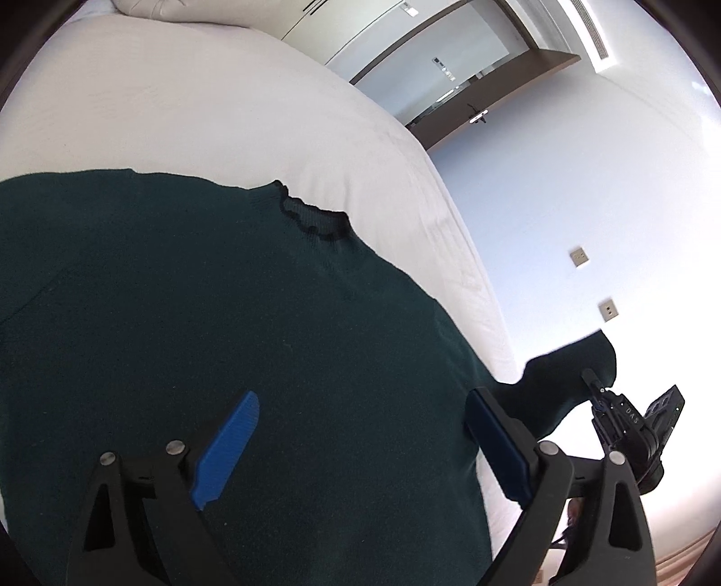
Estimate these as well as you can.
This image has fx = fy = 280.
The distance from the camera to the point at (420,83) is 1979mm.
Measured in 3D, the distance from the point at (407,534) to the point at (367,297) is 191mm.
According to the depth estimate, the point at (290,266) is 187mm from the camera.
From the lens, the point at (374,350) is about 209mm away.
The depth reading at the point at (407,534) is 141mm.
